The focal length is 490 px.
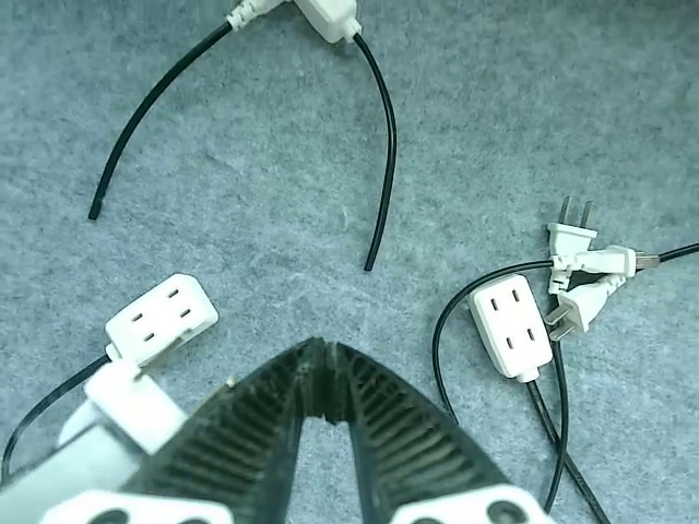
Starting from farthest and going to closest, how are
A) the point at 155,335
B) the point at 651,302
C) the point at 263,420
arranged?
the point at 651,302 → the point at 155,335 → the point at 263,420

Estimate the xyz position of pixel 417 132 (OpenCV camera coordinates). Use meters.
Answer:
(0.032, -0.073, 0.276)

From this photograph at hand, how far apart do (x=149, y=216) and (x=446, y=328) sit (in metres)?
0.174

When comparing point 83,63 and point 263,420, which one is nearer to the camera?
point 263,420

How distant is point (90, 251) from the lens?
0.884ft

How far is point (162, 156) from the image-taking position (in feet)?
0.889

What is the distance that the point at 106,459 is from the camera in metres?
0.153

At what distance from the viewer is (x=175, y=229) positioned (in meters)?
0.270

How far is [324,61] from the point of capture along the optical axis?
0.275 meters

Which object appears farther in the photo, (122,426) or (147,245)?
(147,245)

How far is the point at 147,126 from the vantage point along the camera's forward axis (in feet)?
0.890

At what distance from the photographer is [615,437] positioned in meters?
0.275

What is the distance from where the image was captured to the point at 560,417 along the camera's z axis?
0.900ft

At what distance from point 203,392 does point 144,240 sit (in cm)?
8.9

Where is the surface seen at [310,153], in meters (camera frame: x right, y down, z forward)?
(-0.028, -0.061, 0.273)

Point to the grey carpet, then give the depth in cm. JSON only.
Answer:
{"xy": [252, 209], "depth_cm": 27.1}

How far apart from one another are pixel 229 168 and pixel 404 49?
118 mm

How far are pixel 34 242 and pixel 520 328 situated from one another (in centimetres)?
26.4
